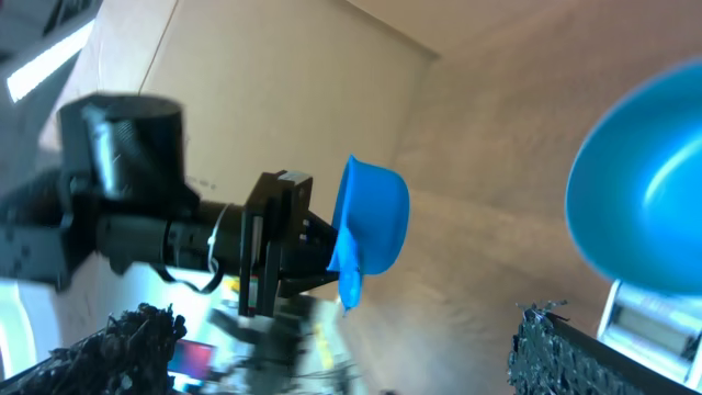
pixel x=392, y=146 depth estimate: 969 millimeters
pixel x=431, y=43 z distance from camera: 878 millimeters
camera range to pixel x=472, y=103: 717 millimeters
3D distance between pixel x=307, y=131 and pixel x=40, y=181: 666 millimeters
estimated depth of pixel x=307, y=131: 891 millimeters
